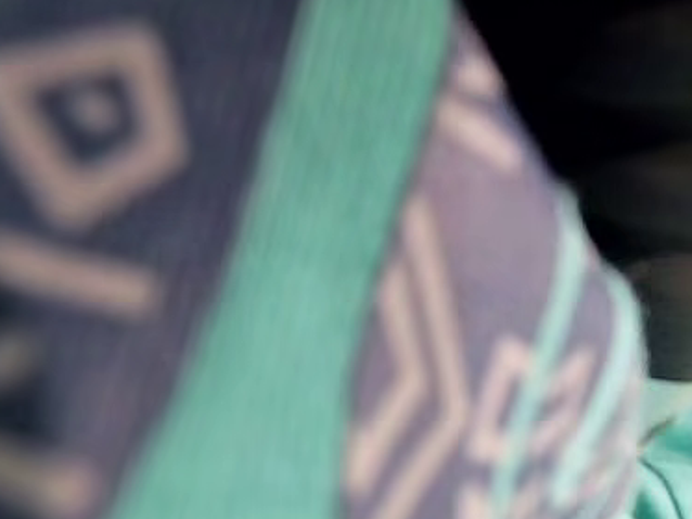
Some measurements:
How much distance separates the camera from pixel (88, 115)?
Answer: 4.1 cm
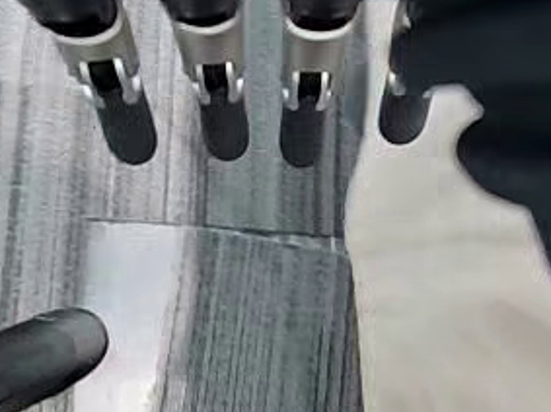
How much distance separates the camera from pixel (252, 358)?
Answer: 51.4 cm
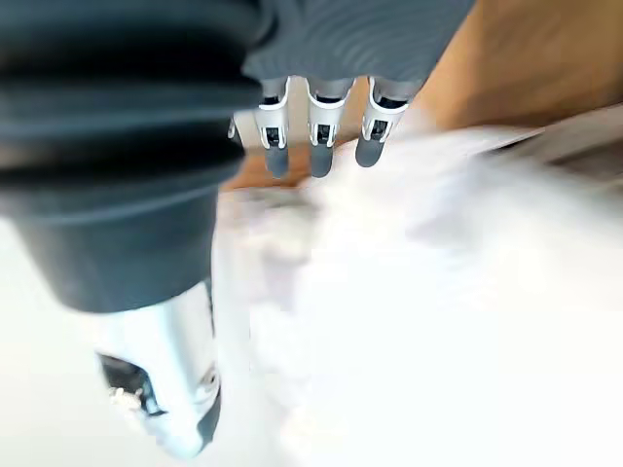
How much distance separates the camera from pixel (188, 352)?
Answer: 7.0 cm
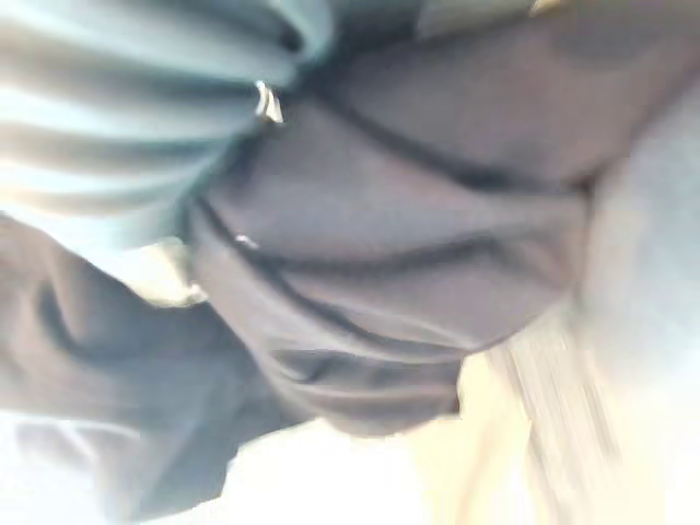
How much distance separates the camera from pixel (236, 129)?
Answer: 8.4 cm
